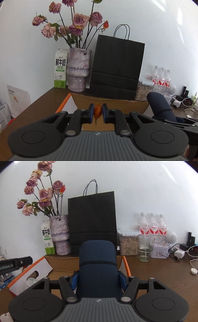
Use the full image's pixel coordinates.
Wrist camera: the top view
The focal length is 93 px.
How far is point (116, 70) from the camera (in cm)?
47.6
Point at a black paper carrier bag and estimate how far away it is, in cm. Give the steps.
Location: (117, 69)
Edge pixels: (92, 64), (140, 72)
Size in pixels = √((140 − 92)² + (72 − 64)²) = 49 px
Real size ≈ 25.6 cm
Depth = focal length × real size ÷ size in pixels = 93 × 25.6 ÷ 49 = 48.6 cm
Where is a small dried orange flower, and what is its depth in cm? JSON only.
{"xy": [97, 110], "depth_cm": 12.9}
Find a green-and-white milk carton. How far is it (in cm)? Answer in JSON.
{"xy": [60, 69], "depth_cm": 50.5}
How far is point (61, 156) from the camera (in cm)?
3.5
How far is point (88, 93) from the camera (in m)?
0.53
